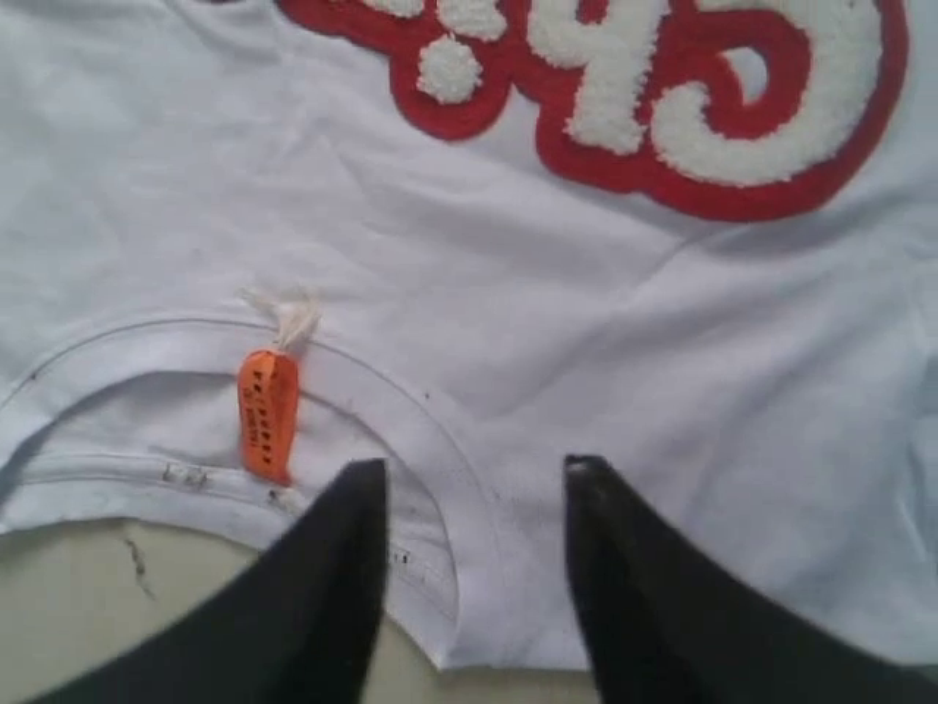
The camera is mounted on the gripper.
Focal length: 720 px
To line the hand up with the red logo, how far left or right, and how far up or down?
right 5.4 centimetres; up 5.3 centimetres

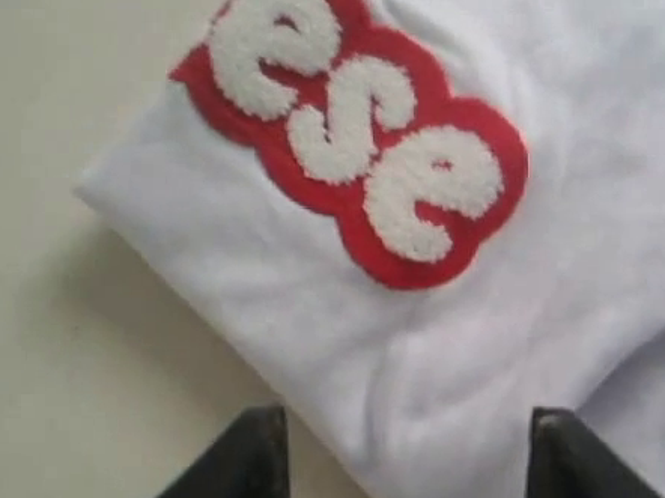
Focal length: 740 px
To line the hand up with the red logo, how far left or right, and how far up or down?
left 2.2 centimetres; up 2.9 centimetres

